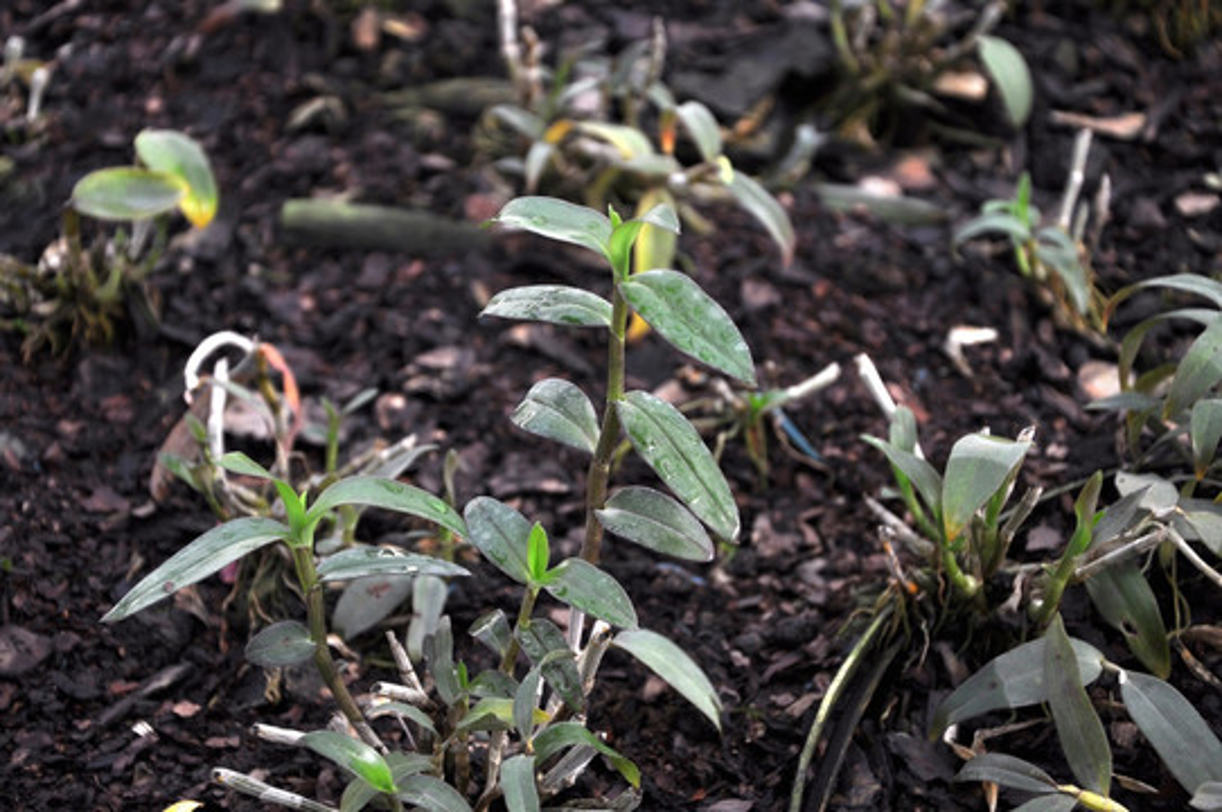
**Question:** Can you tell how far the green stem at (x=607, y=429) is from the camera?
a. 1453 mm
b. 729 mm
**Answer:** b. 729 mm

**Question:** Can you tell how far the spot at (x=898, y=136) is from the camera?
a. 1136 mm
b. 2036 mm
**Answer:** a. 1136 mm

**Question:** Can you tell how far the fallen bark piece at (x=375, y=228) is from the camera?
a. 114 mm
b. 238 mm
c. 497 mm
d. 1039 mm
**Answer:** d. 1039 mm

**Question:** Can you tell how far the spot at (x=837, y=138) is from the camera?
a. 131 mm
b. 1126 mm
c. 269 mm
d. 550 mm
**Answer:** b. 1126 mm

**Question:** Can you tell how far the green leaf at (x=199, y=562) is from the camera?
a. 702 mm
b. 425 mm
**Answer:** a. 702 mm

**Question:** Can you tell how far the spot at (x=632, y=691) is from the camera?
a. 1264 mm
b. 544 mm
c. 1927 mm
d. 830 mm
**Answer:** d. 830 mm

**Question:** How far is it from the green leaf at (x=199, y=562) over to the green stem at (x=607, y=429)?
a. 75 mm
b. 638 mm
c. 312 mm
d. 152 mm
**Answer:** d. 152 mm

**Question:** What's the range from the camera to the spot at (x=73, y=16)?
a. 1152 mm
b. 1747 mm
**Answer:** a. 1152 mm

